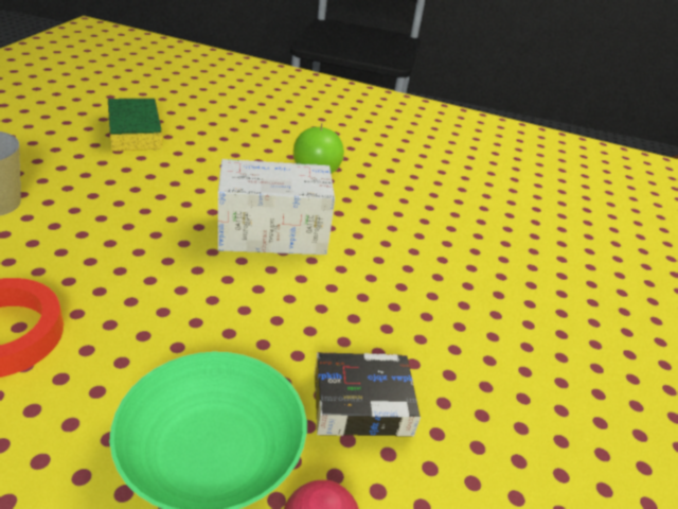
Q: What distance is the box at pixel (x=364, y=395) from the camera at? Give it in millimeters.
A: 509
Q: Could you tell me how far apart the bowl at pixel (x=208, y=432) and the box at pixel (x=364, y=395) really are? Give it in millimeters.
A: 134
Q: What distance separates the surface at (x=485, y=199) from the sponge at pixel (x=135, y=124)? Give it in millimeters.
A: 506
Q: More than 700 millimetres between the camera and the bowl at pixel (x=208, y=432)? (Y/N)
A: N
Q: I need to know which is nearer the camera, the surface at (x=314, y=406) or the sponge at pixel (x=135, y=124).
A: surface at (x=314, y=406)
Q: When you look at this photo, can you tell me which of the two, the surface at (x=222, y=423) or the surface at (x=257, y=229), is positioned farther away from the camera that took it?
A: surface at (x=257, y=229)
